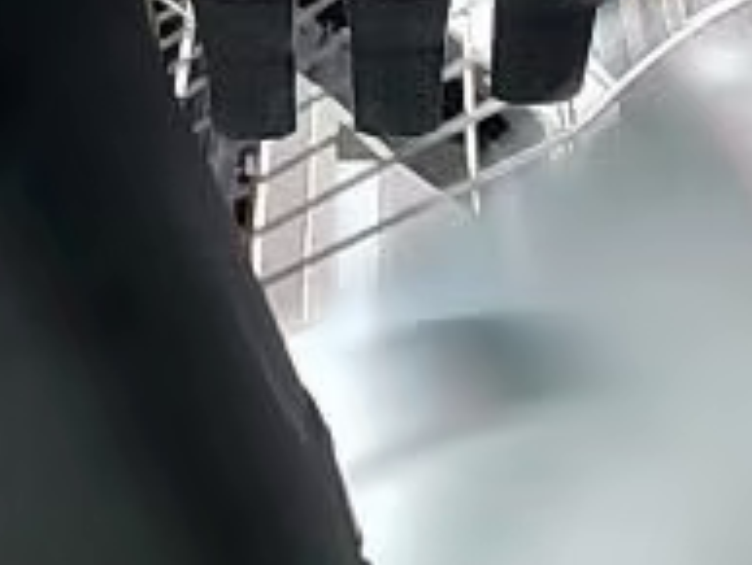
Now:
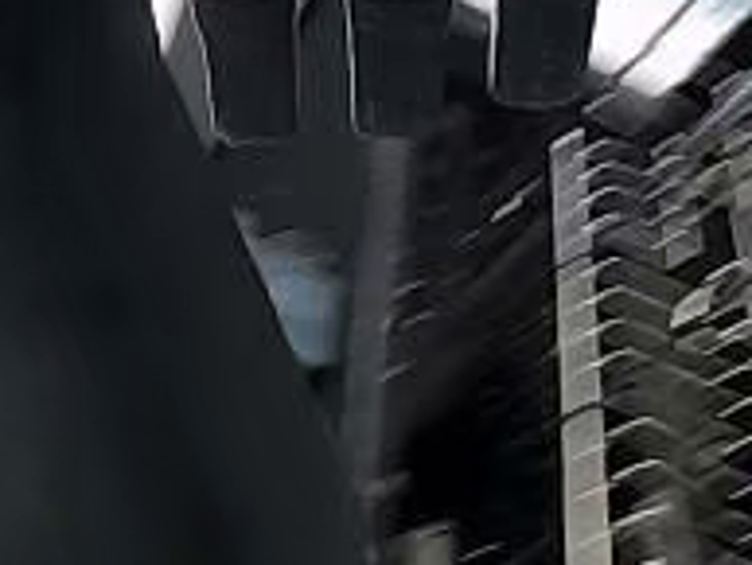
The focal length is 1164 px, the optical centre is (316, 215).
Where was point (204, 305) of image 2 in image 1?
on the gripper
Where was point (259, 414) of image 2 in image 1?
on the gripper
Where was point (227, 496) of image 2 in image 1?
on the gripper
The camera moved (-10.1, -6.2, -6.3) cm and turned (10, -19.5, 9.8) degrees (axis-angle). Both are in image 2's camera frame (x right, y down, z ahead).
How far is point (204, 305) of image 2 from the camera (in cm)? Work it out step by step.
In image 1: it moves with the camera, so can't triangulate
Depth by eye ≈ 6.2 cm
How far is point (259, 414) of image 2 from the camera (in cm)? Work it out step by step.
In image 1: it moves with the camera, so can't triangulate
Depth by eye ≈ 6.5 cm
